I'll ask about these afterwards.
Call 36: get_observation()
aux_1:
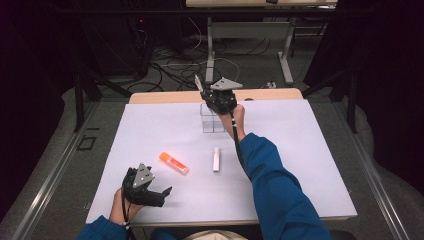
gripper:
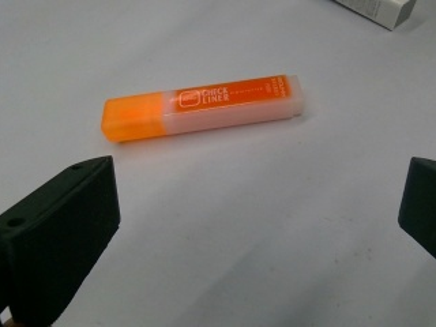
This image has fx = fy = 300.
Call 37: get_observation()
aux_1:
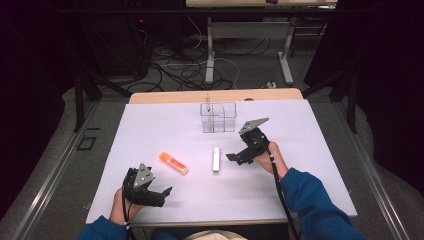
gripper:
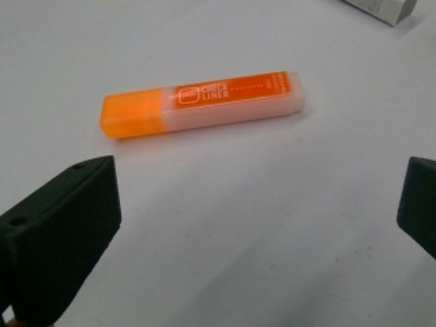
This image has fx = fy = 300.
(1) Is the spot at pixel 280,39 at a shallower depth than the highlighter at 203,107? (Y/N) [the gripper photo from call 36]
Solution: N.
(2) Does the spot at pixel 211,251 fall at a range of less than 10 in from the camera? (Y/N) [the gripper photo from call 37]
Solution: Y.
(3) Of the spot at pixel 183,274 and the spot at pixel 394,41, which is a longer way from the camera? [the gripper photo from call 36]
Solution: The spot at pixel 394,41.
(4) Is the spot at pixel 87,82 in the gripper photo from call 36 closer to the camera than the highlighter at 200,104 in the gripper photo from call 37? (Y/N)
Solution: N.
